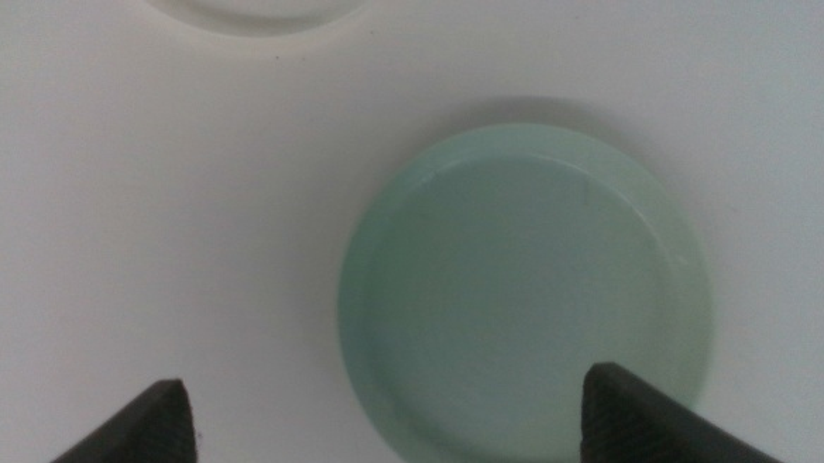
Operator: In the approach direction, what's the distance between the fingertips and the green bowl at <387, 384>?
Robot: 17.8 centimetres
